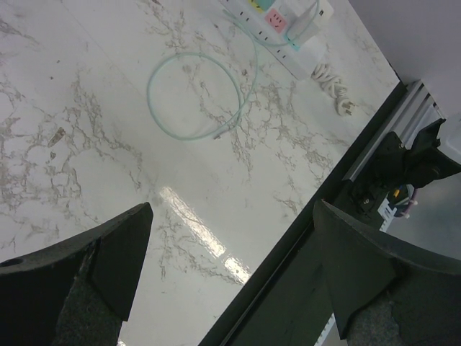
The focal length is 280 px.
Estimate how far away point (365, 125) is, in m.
0.564
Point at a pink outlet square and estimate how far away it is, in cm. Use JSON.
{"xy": [274, 18], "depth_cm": 46.0}
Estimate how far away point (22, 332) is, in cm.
6.3
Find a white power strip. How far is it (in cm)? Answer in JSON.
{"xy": [300, 60], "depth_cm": 48.1}
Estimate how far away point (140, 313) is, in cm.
32.7
